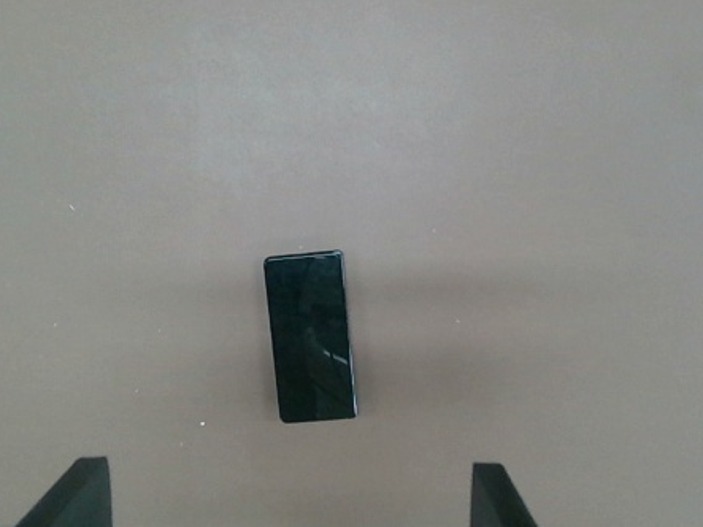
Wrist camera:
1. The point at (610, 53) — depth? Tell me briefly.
Estimated at 544 mm.
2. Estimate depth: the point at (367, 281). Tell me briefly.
Somewhere near 568 mm.
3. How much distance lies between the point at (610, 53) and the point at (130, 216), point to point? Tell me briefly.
~454 mm
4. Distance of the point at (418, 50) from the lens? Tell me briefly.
Estimated at 540 mm.
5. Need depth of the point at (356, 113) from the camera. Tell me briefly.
It's about 546 mm away.
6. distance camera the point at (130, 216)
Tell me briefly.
Roughly 553 mm.
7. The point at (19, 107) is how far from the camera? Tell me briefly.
It's 538 mm away.
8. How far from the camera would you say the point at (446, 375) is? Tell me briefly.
The depth is 581 mm.
